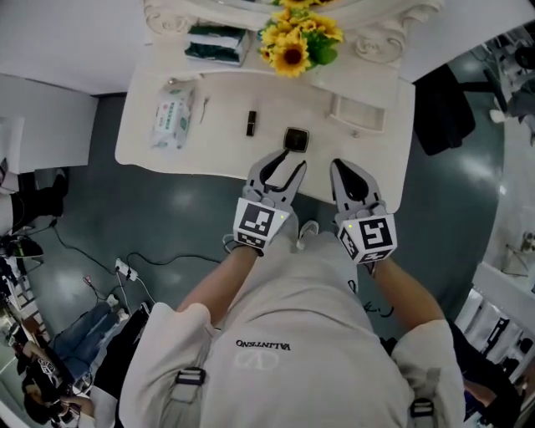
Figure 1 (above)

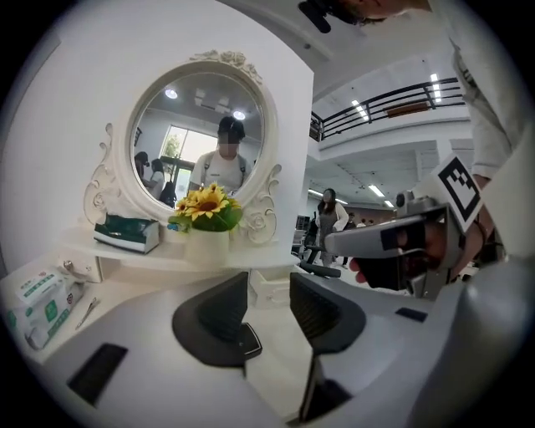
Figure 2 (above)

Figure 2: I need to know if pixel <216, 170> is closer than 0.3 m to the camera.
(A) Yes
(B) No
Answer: (B)
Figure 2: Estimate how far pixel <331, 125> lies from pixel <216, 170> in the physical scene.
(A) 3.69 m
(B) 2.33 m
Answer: (A)
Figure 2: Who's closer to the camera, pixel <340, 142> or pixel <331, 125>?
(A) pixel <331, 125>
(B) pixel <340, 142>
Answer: (B)
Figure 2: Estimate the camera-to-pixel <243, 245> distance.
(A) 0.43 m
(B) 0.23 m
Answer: (A)
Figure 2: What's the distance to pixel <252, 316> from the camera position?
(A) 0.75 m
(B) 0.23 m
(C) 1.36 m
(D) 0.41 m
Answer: (B)
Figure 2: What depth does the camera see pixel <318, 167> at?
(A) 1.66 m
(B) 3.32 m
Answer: (B)
